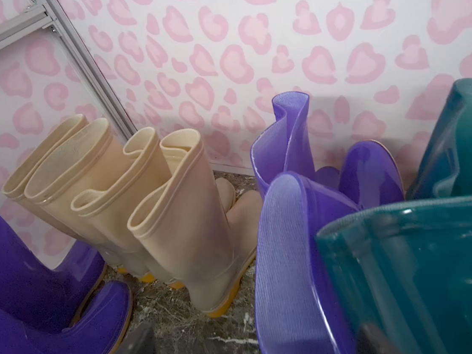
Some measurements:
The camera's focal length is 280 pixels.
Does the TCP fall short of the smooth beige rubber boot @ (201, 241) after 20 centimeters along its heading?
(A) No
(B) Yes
(B) Yes
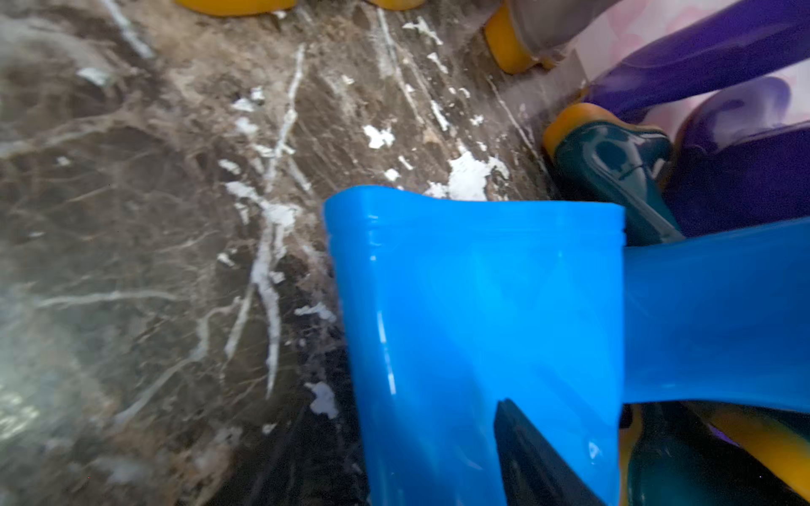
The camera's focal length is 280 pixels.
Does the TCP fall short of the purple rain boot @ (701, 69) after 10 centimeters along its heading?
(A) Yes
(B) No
(A) Yes
